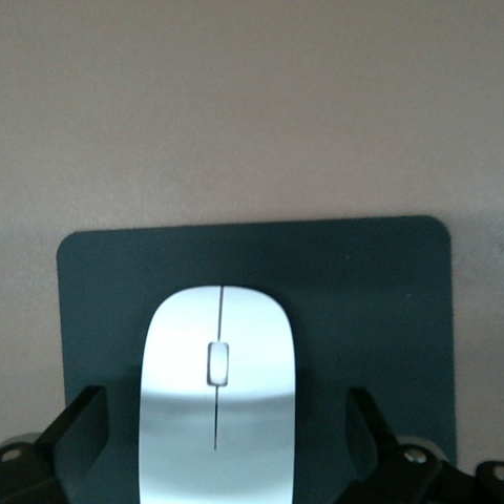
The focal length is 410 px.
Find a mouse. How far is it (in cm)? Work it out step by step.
Position in the image: (217, 391)
Opposite edges: (140, 394), (294, 394)
Apparent size = 294 - 140 = 154 px
Actual size ~ 5.8 cm
Depth = focal length * actual size / apparent size = 410 * 5.8 / 154 = 15.4 cm
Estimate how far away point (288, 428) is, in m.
0.153
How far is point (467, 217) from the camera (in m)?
0.169
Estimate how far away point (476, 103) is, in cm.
16.8
